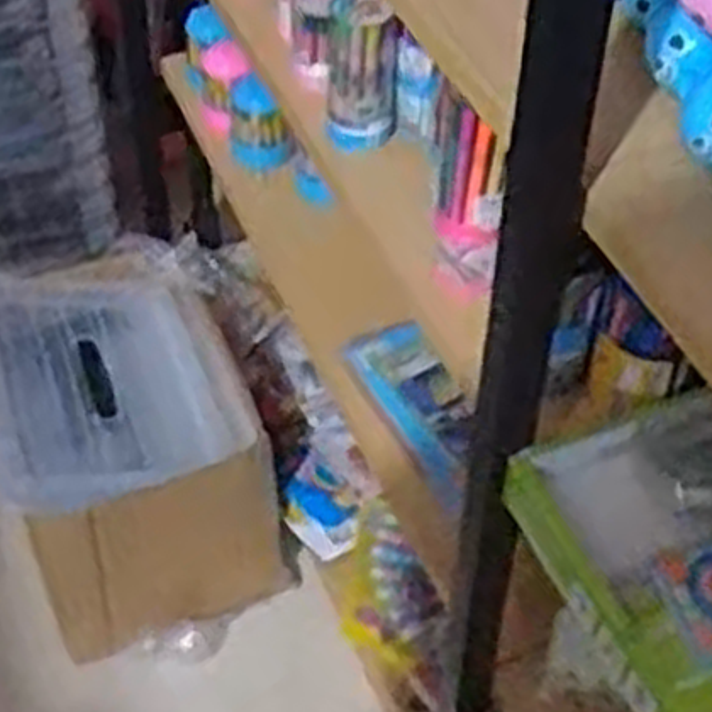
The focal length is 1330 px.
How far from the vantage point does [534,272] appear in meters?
0.72

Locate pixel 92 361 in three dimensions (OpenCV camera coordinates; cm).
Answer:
(-29.4, 0.6, 147.5)

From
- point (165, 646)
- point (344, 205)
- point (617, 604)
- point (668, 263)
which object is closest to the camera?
point (668, 263)

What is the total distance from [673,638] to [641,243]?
21.8 centimetres

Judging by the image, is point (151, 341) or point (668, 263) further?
point (151, 341)

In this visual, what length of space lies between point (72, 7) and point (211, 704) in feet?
2.55

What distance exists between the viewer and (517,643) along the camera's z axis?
100.1 cm

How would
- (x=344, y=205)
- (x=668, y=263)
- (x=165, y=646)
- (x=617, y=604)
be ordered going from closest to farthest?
(x=668, y=263) < (x=617, y=604) < (x=344, y=205) < (x=165, y=646)

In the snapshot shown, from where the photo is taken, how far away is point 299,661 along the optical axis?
1513 millimetres

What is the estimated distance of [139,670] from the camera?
57.78 inches

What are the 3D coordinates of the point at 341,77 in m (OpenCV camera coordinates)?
(-0.011, -0.216, 1.020)

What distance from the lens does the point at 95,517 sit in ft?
4.74

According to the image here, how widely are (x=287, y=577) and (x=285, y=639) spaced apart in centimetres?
7.6

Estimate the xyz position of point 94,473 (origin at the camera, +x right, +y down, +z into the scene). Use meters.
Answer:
(-0.256, 0.115, 1.298)

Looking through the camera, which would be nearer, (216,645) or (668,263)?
(668,263)

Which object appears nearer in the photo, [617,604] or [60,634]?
[617,604]

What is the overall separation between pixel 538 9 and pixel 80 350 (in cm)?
96.9

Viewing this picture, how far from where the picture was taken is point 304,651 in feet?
4.96

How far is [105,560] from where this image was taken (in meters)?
1.48

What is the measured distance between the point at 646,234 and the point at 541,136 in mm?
76

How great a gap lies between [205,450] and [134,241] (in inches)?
12.01

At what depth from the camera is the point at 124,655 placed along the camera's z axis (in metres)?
1.47

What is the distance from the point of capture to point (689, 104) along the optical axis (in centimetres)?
70.5
